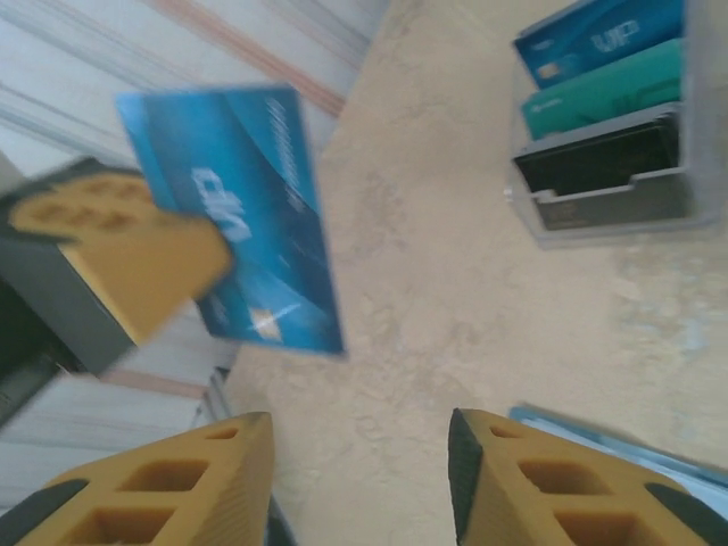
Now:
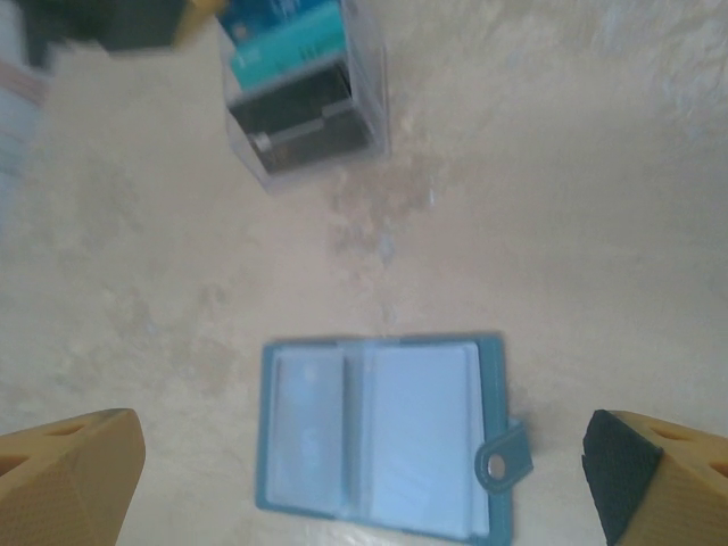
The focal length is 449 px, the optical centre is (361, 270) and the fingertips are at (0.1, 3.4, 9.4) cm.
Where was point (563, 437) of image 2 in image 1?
out of view
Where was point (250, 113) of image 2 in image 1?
[539, 166]
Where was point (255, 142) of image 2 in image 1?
[537, 196]
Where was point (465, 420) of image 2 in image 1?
out of view
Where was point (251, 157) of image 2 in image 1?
[529, 209]
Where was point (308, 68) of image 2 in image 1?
[622, 127]
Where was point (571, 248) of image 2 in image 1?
out of view
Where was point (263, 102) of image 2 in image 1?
[557, 158]
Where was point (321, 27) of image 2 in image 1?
[649, 73]
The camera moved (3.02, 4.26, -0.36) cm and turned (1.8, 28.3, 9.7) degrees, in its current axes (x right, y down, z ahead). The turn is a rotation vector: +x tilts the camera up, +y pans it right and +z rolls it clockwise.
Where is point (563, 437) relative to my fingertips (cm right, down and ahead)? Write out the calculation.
In image 1: out of view, so can't triangulate
Depth by eye ≈ 21.8 cm
Right of the camera = (x − centre x) × depth ÷ focal length = (563 − 361) × 21.8 ÷ 449 = 9.8 cm
Down from the camera = (y − centre y) × depth ÷ focal length = (437 − 270) × 21.8 ÷ 449 = 8.1 cm
From the fingertips = (right, down, depth) − fingertips = (9.8, 8.1, 21.8) − (0.1, 3.4, 9.4) = (9.7, 4.7, 12.4) cm
Would the fingertips close on that exact spot? no
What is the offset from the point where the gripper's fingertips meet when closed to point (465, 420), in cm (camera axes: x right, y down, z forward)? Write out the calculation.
In image 1: out of view, so can't triangulate
Depth by eye ≈ 23.5 cm
Right of the camera = (x − centre x) × depth ÷ focal length = (465 − 361) × 23.5 ÷ 449 = 5.4 cm
Down from the camera = (y − centre y) × depth ÷ focal length = (420 − 270) × 23.5 ÷ 449 = 7.9 cm
From the fingertips = (right, down, depth) − fingertips = (5.4, 7.9, 23.5) − (0.1, 3.4, 9.4) = (5.3, 4.5, 14.1) cm
Would the fingertips close on that exact spot? no
